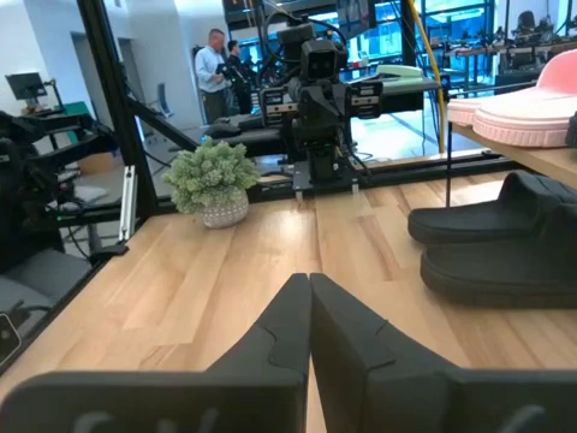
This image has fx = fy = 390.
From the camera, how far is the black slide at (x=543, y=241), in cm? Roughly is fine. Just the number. 43
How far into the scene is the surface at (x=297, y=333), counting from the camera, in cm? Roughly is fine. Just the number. 7
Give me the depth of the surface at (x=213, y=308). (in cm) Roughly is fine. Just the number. 45
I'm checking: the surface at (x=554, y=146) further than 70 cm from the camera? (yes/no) No
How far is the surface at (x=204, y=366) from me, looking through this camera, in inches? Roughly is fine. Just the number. 14
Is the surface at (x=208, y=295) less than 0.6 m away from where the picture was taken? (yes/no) Yes
